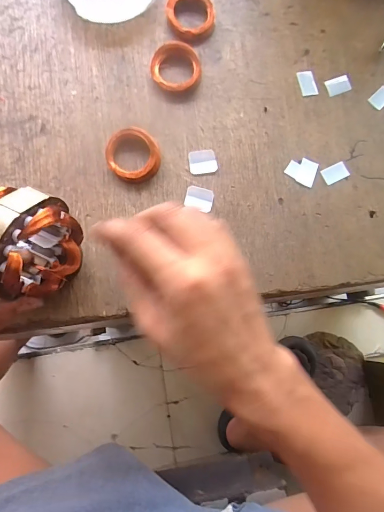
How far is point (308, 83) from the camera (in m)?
0.33
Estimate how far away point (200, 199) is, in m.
0.30
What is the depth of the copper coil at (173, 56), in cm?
31.0
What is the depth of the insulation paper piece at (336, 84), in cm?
33.2
